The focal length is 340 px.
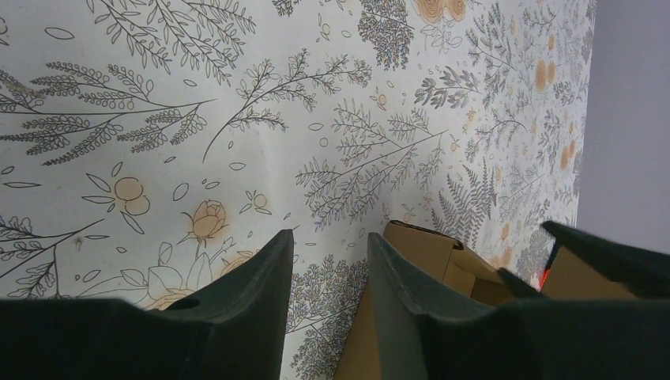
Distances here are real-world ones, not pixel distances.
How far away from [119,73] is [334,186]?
0.425 feet

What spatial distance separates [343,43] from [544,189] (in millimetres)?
432

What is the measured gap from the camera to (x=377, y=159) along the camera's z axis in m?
0.247

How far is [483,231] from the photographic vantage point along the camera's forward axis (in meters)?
0.380

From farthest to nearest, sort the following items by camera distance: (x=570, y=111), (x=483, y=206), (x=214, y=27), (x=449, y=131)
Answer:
(x=570, y=111), (x=483, y=206), (x=449, y=131), (x=214, y=27)

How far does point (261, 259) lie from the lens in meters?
0.108

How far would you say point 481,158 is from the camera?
35.5 cm

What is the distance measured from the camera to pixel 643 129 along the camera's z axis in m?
0.607

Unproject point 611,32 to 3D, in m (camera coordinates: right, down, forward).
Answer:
(0.499, -0.292, 0.609)

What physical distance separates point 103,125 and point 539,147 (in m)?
0.504

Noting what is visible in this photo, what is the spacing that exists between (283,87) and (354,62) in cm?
5.9

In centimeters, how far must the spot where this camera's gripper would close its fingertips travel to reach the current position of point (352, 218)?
8.9

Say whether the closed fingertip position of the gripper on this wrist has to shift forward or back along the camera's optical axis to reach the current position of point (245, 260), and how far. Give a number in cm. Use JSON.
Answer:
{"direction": "forward", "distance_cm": 3.5}

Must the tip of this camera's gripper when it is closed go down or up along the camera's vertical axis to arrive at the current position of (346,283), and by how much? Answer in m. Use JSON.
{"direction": "down", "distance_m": 0.045}

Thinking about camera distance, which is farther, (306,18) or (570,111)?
(570,111)

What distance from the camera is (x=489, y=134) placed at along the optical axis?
0.362 m

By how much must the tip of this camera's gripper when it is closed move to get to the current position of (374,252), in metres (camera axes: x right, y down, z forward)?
(0.015, 0.002, -0.031)

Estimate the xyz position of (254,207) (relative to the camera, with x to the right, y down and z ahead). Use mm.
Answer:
(-44, 8, 185)

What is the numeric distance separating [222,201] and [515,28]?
1.238 ft

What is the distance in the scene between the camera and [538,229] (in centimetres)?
50.7

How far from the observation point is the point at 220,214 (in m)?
0.172

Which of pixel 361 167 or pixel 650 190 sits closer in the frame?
pixel 361 167

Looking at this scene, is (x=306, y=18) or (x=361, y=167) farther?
(x=361, y=167)

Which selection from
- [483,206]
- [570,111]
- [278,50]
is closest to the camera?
[278,50]

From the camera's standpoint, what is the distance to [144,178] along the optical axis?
5.78 inches

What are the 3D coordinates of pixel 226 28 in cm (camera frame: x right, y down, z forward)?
(-5.3, -7.9, 16.3)

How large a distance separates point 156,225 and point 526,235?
0.478m
